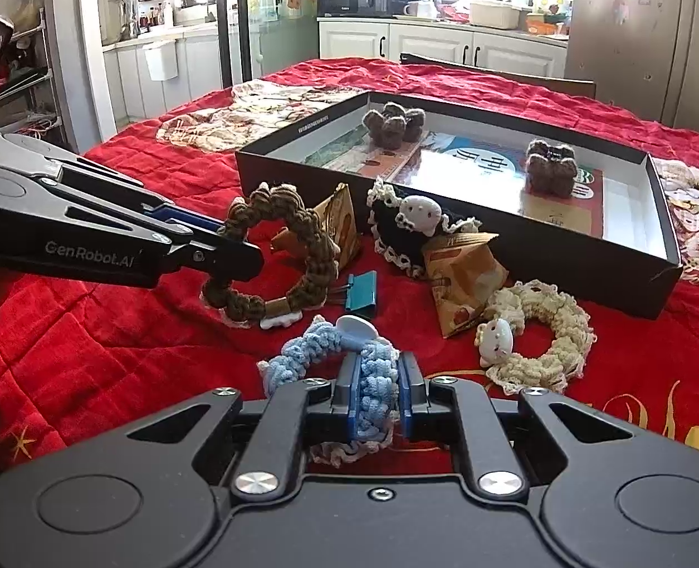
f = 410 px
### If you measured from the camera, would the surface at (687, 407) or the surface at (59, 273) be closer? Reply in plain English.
The surface at (59, 273) is the nearer one.

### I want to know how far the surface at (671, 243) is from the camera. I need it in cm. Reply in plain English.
20.2 centimeters or so.

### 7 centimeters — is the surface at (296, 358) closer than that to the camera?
Nope.

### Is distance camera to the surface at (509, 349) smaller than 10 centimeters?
Nope.

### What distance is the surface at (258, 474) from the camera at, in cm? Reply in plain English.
The camera is 6.0 centimeters from the surface at (258, 474).

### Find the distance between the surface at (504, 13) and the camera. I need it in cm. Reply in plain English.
I'd estimate 156.0 centimeters.

